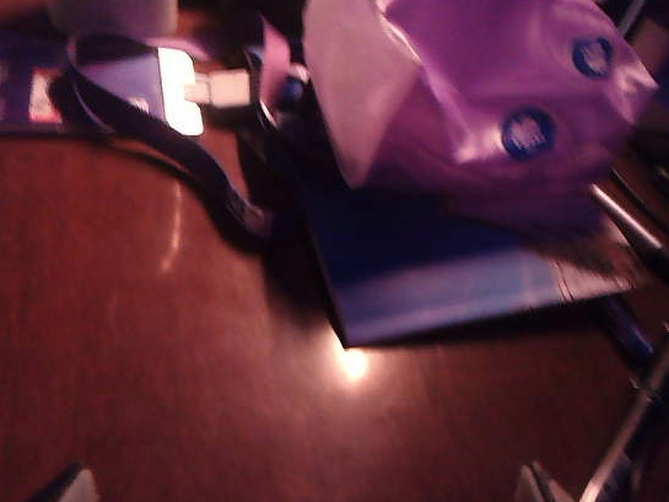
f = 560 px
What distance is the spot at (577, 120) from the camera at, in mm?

240 mm.

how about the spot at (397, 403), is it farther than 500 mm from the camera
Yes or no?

No.

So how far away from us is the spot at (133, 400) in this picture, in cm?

18.1 cm.

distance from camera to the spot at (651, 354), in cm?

23.7 cm.

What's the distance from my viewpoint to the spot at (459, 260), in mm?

239 mm.

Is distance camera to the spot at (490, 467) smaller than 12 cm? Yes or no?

No.

